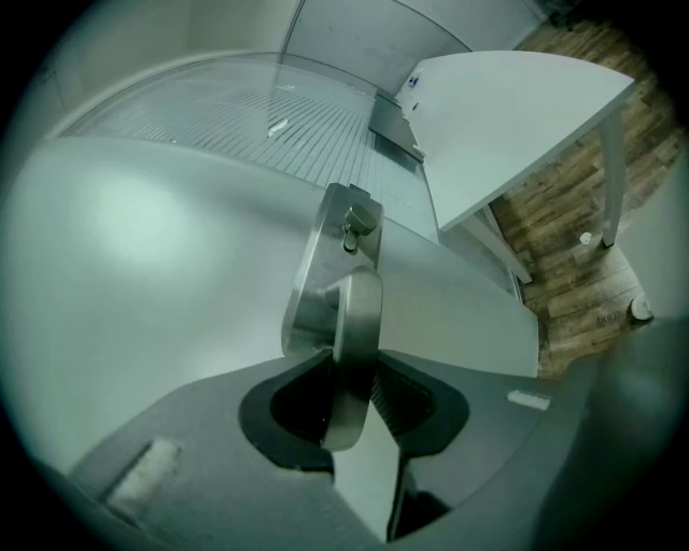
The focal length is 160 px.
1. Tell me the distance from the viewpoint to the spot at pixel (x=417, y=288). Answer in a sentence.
Relative to the camera, the spot at pixel (x=417, y=288) sits at a depth of 308 millimetres.
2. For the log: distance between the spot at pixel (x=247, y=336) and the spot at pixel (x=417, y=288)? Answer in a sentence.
The distance separating the spot at pixel (x=247, y=336) and the spot at pixel (x=417, y=288) is roughly 296 millimetres.
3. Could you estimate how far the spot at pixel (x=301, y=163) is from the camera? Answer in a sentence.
Looking through the camera, the spot at pixel (x=301, y=163) is about 290 millimetres away.
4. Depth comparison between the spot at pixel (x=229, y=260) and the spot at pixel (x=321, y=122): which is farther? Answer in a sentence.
In terms of distance to the camera, between the spot at pixel (x=229, y=260) and the spot at pixel (x=321, y=122) the larger belongs to the spot at pixel (x=321, y=122).
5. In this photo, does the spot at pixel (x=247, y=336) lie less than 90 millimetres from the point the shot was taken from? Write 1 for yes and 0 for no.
0
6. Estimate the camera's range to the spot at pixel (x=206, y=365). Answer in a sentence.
The picture puts the spot at pixel (x=206, y=365) at a depth of 128 millimetres.
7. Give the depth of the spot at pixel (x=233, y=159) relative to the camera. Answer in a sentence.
The camera's distance to the spot at pixel (x=233, y=159) comes out to 222 millimetres.
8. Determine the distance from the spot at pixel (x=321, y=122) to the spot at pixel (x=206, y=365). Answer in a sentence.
The straight-line distance between the spot at pixel (x=321, y=122) and the spot at pixel (x=206, y=365) is 655 millimetres.
